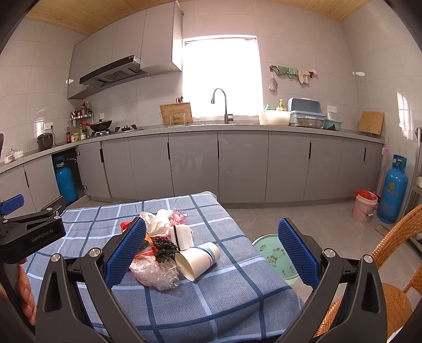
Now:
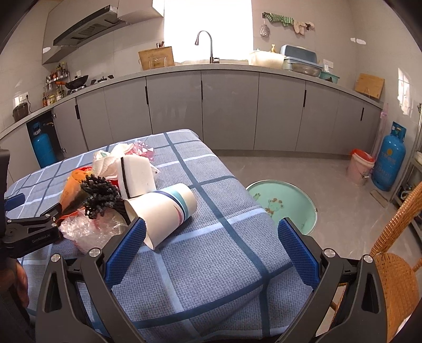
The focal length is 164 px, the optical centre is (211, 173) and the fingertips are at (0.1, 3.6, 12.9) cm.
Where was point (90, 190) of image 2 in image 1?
[160, 246]
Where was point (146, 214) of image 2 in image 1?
[192, 261]
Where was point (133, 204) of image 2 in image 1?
[184, 255]
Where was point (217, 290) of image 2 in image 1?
[232, 303]
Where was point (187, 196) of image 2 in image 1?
[215, 250]
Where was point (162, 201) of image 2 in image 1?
[200, 253]
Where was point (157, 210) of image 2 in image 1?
[198, 259]
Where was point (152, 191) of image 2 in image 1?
[193, 247]
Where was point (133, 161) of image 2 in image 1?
[182, 229]
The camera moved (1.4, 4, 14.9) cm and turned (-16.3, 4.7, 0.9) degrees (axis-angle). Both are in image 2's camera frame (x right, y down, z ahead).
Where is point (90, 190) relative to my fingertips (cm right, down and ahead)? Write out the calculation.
Match in image 1: (160, 246)
Lens distortion: too large to triangulate
Estimated depth: about 14.1 cm
Right of the camera: about -13.1 cm
Down from the camera: about 1.8 cm
From the fingertips = (right, down, depth) - fingertips = (-13.1, 1.8, 14.1) - (0.1, 3.6, 12.9) = (-13.2, -1.8, 1.2) cm
Between the fingers? no
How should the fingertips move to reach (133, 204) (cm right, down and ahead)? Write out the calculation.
Match in image 1: (184, 255)
Lens distortion: too large to triangulate
Estimated depth: about 17.3 cm
Right of the camera: about -9.2 cm
Down from the camera: about 3.7 cm
From the fingertips = (right, down, depth) - fingertips = (-9.2, 3.7, 17.3) - (0.1, 3.6, 12.9) = (-9.3, 0.1, 4.4) cm
Between the fingers? no
